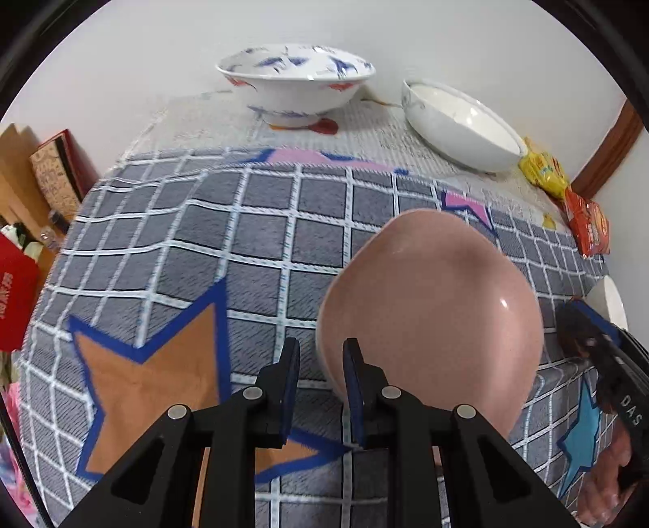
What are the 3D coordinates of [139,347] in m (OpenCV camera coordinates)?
(-0.105, 0.038, 0.114)

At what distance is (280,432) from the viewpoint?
0.06 meters

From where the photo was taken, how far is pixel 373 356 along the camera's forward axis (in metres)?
0.14

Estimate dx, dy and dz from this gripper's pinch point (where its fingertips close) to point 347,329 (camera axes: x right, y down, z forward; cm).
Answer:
(1.6, -0.8, 1.0)

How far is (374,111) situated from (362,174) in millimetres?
194

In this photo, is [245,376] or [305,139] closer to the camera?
[245,376]

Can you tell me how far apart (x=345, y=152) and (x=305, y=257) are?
141mm

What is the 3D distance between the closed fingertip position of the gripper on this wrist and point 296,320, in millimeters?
30

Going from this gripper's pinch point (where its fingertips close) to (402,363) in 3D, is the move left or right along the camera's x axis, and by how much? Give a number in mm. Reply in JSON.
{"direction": "right", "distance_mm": 50}

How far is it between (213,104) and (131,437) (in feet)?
1.28

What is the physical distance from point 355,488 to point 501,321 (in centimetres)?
15.4

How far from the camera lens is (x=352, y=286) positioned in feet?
0.47

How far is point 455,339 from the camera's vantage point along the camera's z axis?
0.15 meters

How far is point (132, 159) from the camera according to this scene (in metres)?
0.20

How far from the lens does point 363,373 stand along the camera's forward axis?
3.49 inches

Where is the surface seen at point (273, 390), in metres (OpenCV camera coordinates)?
(-0.016, 0.037, 0.079)

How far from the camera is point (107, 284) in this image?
0.13m

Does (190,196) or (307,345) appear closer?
(307,345)

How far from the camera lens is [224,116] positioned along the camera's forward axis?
0.830 ft

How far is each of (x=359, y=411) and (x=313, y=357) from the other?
0.243 feet

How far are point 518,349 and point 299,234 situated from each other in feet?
0.62

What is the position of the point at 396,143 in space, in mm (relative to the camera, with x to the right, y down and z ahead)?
(94, -170, 261)

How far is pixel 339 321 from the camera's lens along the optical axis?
13.7cm

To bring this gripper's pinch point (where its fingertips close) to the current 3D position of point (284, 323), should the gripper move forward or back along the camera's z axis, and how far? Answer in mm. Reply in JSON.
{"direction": "forward", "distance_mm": 21}

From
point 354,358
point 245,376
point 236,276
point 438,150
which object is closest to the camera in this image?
point 354,358

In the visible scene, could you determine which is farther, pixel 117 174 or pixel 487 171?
pixel 487 171

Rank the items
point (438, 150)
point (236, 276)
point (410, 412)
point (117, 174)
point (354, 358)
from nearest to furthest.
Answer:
point (410, 412) → point (354, 358) → point (236, 276) → point (117, 174) → point (438, 150)
